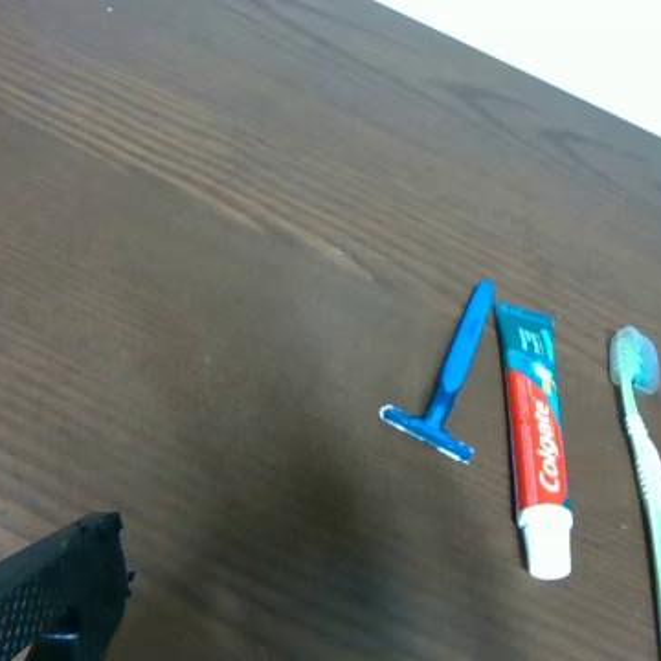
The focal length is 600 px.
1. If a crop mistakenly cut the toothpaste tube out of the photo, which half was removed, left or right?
Right.
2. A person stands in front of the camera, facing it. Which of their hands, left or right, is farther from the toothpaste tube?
Right.
